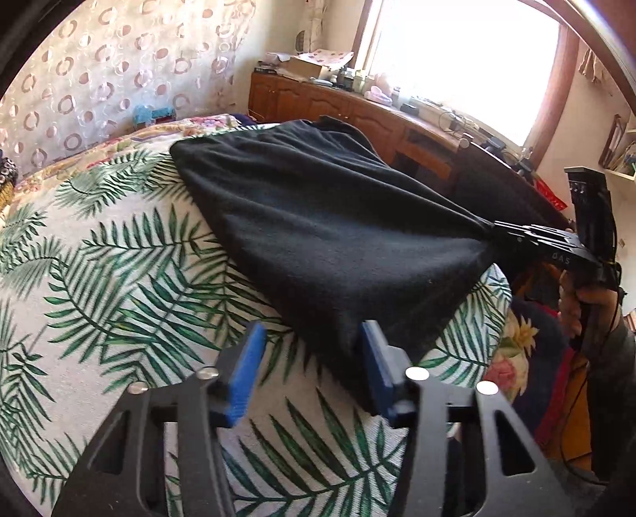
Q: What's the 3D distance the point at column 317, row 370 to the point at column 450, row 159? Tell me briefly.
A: Around 46.6 inches.
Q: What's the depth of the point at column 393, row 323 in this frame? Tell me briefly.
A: Depth: 5.7 inches.
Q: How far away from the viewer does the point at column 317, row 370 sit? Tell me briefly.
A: Somewhere near 5.1 inches.
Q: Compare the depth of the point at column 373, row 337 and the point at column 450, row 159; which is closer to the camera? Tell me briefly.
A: The point at column 373, row 337.
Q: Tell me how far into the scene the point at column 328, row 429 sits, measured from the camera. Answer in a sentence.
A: The camera is 4.2 inches from the point at column 328, row 429.
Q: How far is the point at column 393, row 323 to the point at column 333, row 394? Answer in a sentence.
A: It's about 2.2 inches.
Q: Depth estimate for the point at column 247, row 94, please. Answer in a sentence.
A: Its depth is about 64.3 inches.
